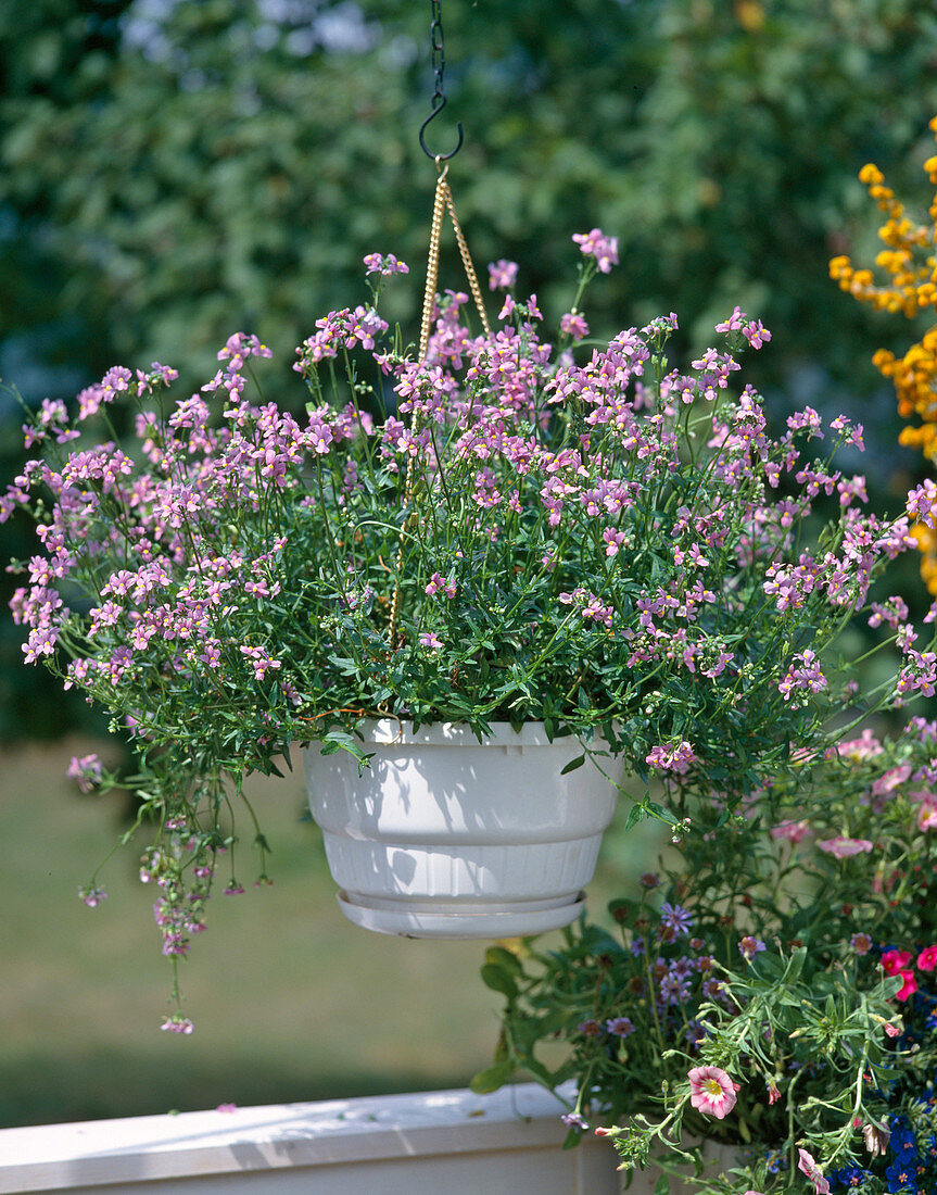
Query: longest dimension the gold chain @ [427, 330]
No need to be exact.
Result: Around 0.4 m long.
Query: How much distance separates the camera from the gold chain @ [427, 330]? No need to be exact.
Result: Somewhere near 1.5 m.
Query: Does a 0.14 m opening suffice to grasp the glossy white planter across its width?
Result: no
